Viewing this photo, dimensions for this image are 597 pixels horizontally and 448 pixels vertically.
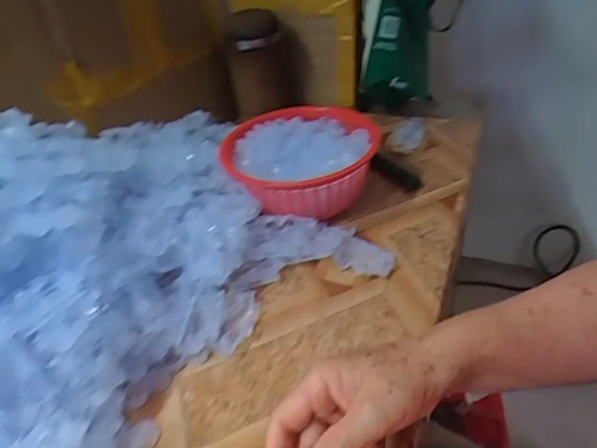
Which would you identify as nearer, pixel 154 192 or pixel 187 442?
pixel 187 442

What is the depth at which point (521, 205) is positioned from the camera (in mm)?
1249

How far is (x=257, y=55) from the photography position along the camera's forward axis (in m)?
0.728

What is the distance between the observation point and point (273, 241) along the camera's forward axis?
1.616 ft

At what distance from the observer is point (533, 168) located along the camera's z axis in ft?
3.890

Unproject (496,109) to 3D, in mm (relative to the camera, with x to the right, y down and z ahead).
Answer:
(425, -245, 988)

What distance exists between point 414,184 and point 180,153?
0.975 ft

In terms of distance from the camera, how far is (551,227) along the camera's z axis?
131.4 centimetres

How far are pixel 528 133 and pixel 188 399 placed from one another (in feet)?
3.365

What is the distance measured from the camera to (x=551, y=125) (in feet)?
3.649

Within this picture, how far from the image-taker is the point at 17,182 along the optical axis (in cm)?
40.7

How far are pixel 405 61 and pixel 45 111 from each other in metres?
0.513

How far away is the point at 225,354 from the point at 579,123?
3.611 feet

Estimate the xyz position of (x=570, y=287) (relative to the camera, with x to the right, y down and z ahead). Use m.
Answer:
(0.202, 0.047, 0.342)

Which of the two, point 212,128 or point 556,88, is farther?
point 556,88

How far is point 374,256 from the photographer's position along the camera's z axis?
47.7 cm

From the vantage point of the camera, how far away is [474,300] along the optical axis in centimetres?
150.9

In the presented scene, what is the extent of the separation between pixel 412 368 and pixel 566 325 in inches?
4.68

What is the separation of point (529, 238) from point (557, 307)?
1094 millimetres

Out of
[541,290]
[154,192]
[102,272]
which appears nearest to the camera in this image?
[541,290]

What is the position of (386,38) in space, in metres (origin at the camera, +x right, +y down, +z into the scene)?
(0.132, -0.277, 0.686)

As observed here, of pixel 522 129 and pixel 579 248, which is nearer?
pixel 522 129

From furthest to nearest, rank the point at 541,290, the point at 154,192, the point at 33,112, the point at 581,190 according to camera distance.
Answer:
1. the point at 581,190
2. the point at 33,112
3. the point at 154,192
4. the point at 541,290
